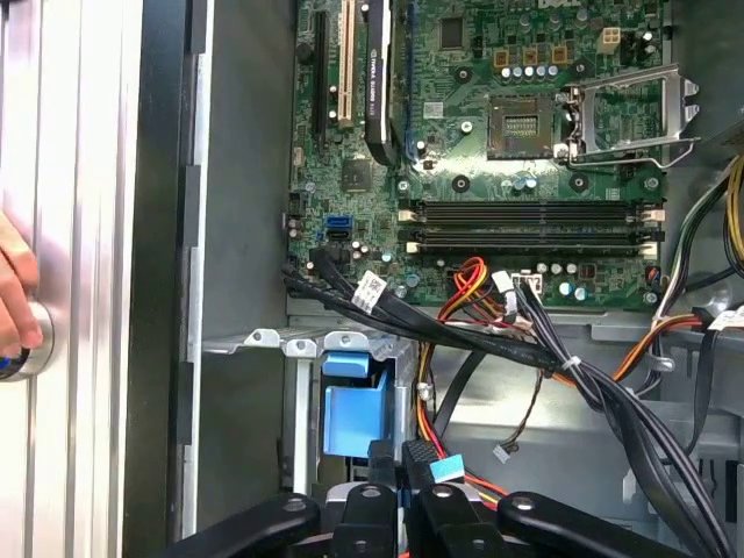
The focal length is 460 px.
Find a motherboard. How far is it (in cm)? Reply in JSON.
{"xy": [445, 144], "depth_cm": 31.6}
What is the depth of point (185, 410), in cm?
17.8
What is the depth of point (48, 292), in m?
0.39
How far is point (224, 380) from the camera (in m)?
0.25
